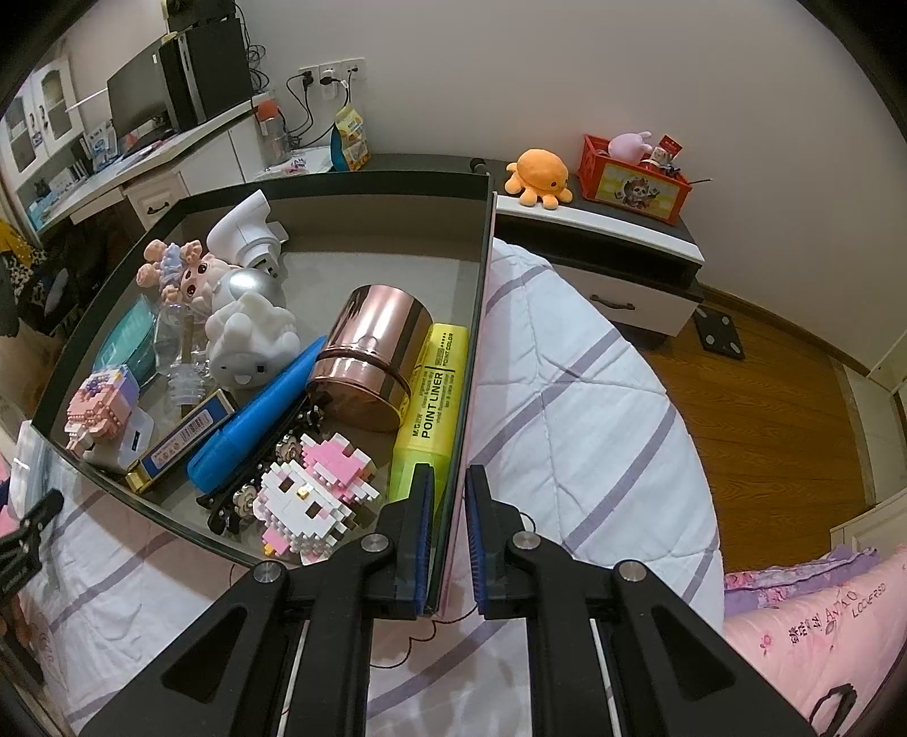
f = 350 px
Q: Checking: how far is the yellow highlighter at (426, 433) from my camera right now? Tell me briefly.
A: Approximately 146 mm.
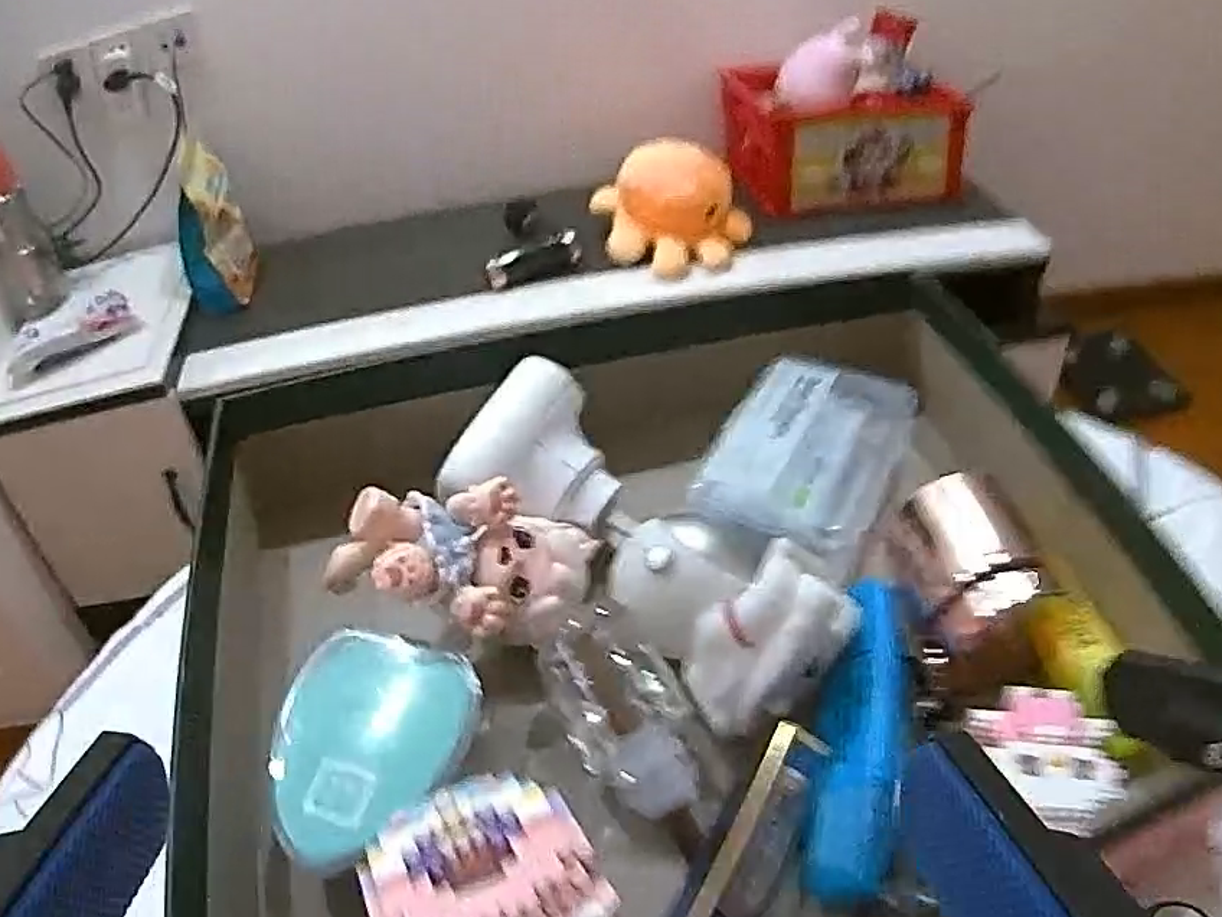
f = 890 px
Q: Checking: how far is the red box at (879, 149) from my camera right now? Tell me briefly.
A: Approximately 1097 mm.
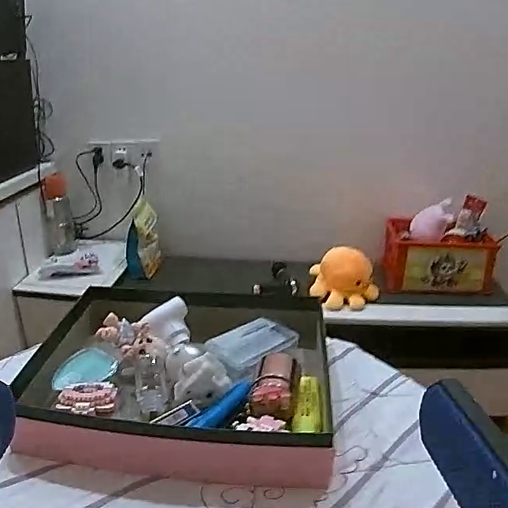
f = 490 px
Q: Checking: how far is the red crate at (418, 265) from my camera right now? Tell me briefly.
A: Approximately 1293 mm.
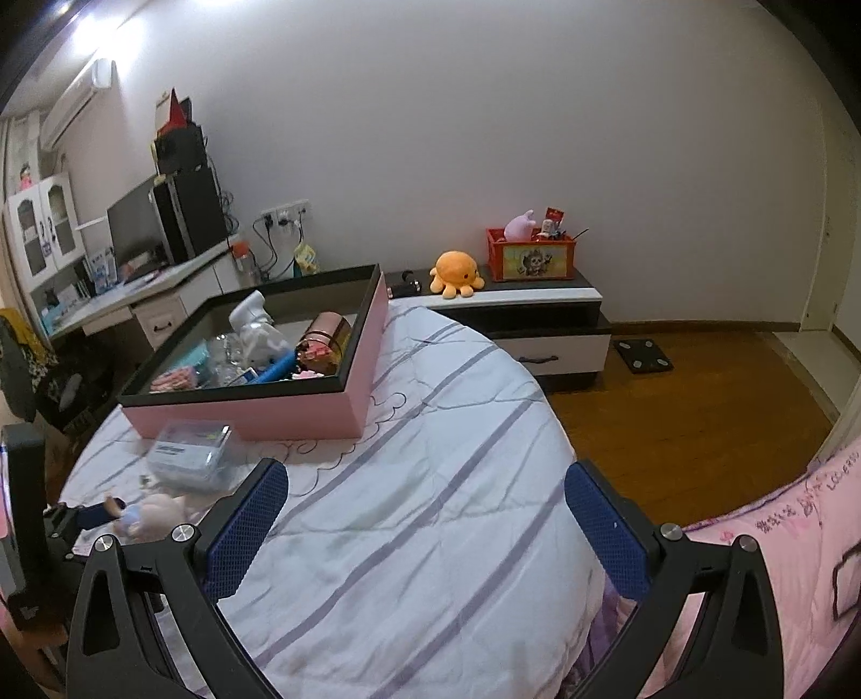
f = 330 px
Q: Checking: how far is the orange plush at (456, 272) from my camera right now? Tell me briefly.
A: Approximately 1108 mm.
